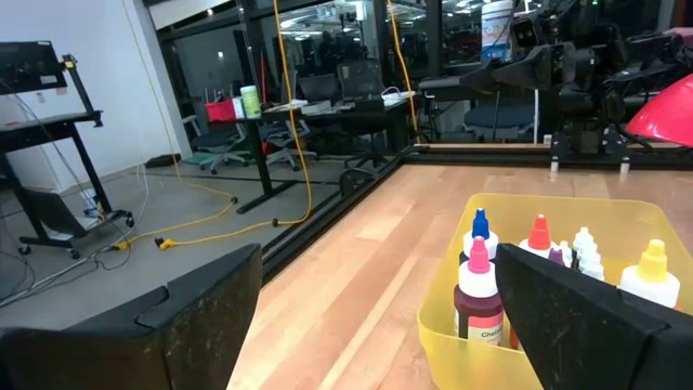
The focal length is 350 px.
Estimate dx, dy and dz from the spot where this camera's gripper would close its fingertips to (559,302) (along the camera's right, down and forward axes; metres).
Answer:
(0.036, 0.004, -0.032)

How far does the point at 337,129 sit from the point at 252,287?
12.329 ft

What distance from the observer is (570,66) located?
0.472 metres

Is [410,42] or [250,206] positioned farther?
[410,42]

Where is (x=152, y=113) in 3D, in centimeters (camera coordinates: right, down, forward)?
(-247.2, -107.1, 435.6)

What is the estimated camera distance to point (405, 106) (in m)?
2.279

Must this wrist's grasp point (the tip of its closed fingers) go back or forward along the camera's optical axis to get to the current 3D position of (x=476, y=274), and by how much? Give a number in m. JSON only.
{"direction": "forward", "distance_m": 0.125}

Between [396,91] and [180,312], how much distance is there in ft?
8.585

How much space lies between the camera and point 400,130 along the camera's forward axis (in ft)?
7.622

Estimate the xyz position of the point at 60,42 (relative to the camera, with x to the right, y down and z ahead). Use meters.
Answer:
(-2.939, -1.584, 3.522)

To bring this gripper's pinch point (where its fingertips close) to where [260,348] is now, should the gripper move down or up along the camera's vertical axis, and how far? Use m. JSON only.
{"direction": "down", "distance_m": 0.125}

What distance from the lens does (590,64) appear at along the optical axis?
1.686 feet

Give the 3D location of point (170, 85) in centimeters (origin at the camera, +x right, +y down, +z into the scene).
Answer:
(-232.9, -147.9, 452.7)

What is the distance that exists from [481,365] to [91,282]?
257.6cm

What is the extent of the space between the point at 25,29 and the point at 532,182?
14.989 feet

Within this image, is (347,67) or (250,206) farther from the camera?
(347,67)

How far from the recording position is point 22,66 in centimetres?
227.3

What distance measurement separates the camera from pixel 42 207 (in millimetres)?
2380

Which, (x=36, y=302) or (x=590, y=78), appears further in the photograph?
(x=36, y=302)

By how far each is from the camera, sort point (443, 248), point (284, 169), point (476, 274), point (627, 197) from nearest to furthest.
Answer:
point (476, 274) < point (443, 248) < point (627, 197) < point (284, 169)

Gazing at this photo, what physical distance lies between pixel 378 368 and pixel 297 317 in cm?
11.1

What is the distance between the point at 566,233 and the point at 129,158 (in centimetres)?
483.4

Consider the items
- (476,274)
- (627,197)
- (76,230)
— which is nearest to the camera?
(476,274)

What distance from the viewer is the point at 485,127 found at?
2748 millimetres

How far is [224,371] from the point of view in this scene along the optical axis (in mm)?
81

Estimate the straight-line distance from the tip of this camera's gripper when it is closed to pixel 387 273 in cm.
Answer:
32.4

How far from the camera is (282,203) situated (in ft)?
9.821
